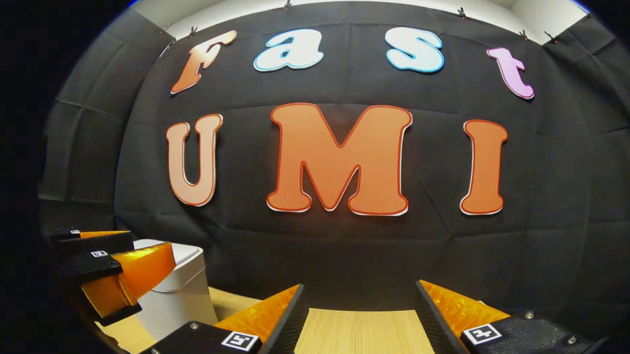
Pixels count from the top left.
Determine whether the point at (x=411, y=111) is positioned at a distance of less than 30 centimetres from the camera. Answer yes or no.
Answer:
No.
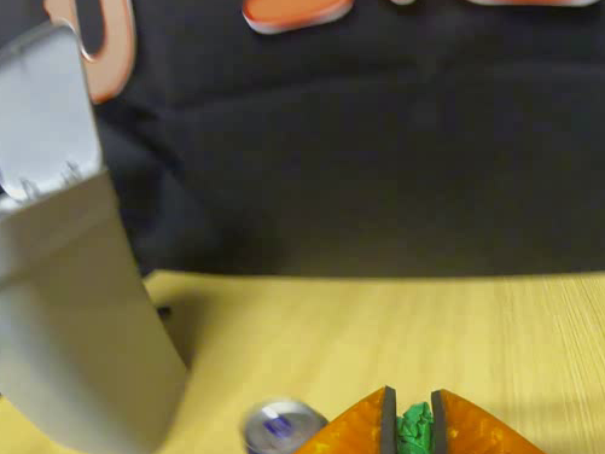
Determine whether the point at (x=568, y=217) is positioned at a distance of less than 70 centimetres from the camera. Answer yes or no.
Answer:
Yes.
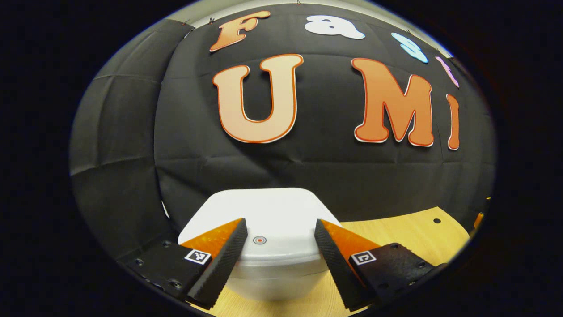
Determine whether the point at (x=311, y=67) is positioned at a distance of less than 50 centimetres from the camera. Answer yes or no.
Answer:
Yes.
